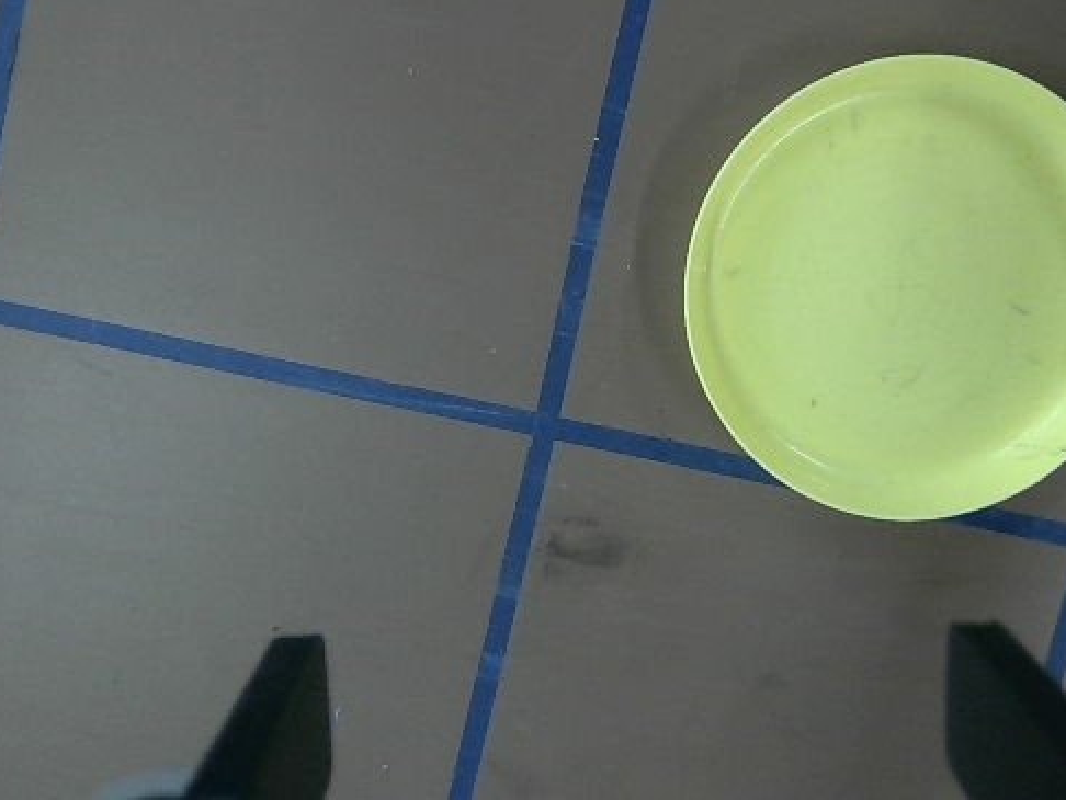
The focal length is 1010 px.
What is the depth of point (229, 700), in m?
0.430
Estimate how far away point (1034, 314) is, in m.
0.414
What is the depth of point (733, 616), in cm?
42.9
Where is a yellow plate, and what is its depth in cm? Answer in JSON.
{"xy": [915, 268], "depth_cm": 41.2}
